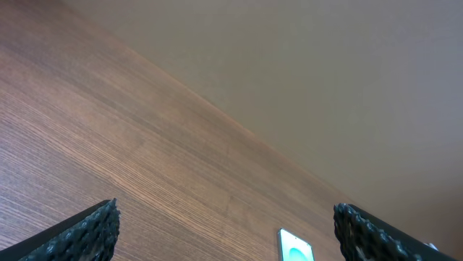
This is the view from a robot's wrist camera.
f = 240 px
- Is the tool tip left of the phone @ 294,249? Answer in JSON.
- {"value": true}
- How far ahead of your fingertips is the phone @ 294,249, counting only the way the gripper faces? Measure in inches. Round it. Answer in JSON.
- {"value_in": 7}
